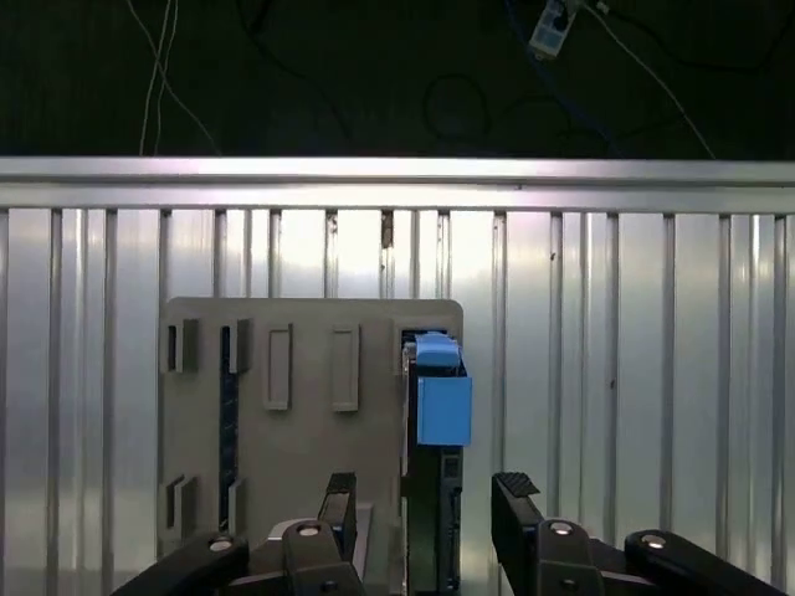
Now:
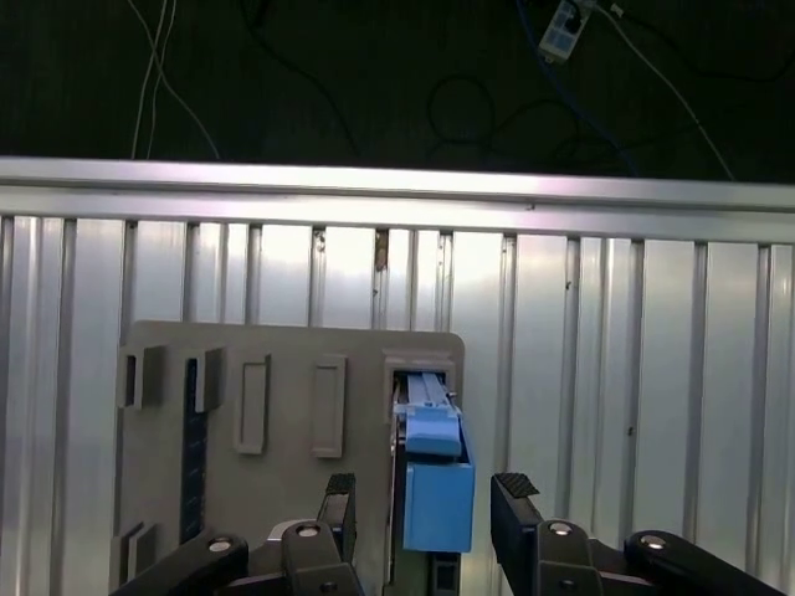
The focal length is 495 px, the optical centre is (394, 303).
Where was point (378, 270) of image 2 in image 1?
[384, 247]
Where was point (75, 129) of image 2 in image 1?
[83, 136]
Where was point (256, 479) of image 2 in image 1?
[283, 434]
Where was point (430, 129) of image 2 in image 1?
[426, 126]
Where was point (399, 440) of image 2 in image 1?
[411, 362]
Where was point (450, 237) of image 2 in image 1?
[447, 216]
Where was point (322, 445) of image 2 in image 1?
[341, 400]
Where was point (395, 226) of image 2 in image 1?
[399, 208]
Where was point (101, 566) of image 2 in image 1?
[147, 516]
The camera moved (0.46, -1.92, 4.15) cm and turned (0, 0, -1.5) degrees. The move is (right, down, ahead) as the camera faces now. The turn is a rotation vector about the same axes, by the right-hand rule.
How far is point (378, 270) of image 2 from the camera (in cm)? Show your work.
Match in image 1: (384, 247)
Lens distortion: small
Without the rotation = (384, 247) rotated by (0, 0, 1.5) degrees = (385, 247)
Shift in y = 247 - 270 = -23 px
Pixels from centre = 247 - 303 = -56 px
Depth = (focal length · move down - pixels from centre · move ahead) / shift = (495 · (-1.92) - (-56) · 4.15) / (-23) = (-950.4 - (-232.4)) / (-23) = -718 / (-23) = 31.2 cm
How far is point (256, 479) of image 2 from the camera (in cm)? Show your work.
Match in image 1: (283, 434)
Lens distortion: small
Without the rotation = (283, 434) rotated by (0, 0, 1.5) degrees = (280, 431)
Shift in y = 431 - 479 = -48 px
Pixels from centre = 431 - 303 = 128 px
Depth = (focal length · move down - pixels from centre · move ahead) / shift = (495 · (-1.92) - 128 · 4.15) / (-48) = (-950.4 - 531.2) / (-48) = -1481.6 / (-48) = 30.9 cm
